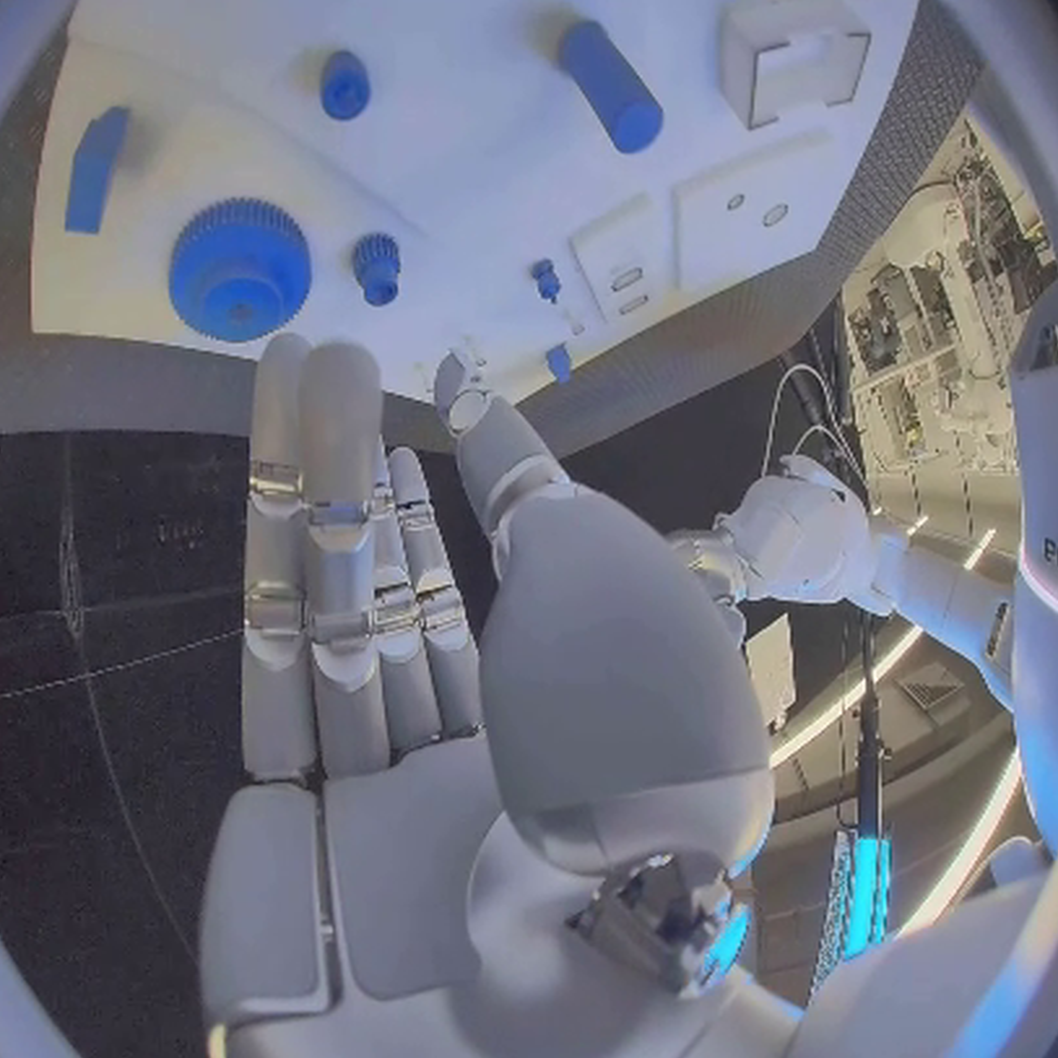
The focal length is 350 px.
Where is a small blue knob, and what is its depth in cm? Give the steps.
Pixel: (378, 266)
Opposite edges: (375, 235), (375, 305)
Size in the image = 305 - 235 = 70 px
Real size ≈ 2.7 cm
Depth = focal length · real size / size in the image = 350 · 2.7 / 70 = 13.5 cm
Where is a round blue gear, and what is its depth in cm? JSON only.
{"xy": [237, 269], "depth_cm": 9.2}
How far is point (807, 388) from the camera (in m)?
0.571
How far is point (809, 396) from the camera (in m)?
0.569
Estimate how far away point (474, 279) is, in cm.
18.3
